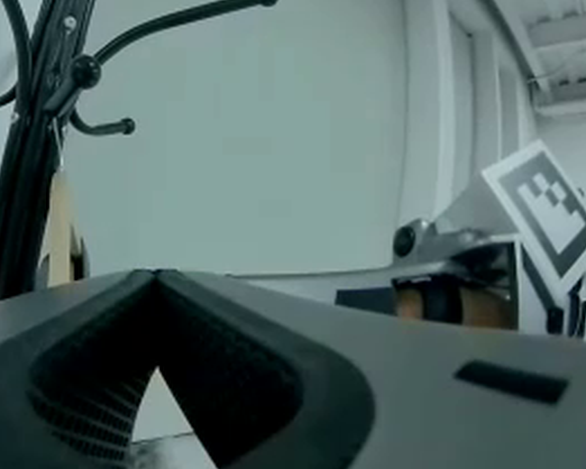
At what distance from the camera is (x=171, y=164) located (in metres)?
0.794

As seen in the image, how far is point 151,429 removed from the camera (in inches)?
32.52

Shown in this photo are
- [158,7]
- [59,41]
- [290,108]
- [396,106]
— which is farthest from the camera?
[396,106]

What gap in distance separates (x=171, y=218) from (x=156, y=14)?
533 millimetres

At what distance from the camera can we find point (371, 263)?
157.6cm

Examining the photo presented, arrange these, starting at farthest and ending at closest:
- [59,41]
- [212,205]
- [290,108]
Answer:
[290,108] → [212,205] → [59,41]

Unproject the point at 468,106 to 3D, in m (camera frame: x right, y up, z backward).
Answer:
(1.267, 0.788, -2.345)

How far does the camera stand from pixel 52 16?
20.7cm

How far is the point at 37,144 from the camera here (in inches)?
8.81

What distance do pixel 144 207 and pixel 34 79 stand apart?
0.576 metres

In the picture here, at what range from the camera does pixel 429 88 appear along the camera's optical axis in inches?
62.82

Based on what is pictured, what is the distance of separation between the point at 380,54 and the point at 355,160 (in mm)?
527

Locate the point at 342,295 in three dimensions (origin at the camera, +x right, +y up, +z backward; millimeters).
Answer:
(19, -23, -140)

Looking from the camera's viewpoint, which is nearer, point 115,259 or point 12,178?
point 12,178

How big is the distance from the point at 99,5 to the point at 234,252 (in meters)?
0.760

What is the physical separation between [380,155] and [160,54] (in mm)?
1064

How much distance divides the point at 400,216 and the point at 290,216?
74.4cm

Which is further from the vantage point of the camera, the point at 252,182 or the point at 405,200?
the point at 405,200

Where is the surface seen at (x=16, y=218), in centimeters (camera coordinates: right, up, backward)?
(-22.9, -0.3, -23.1)

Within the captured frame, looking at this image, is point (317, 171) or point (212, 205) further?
point (317, 171)

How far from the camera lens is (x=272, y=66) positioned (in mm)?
981

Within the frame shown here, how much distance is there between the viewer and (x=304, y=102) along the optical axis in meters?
1.106

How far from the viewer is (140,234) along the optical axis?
0.773 meters
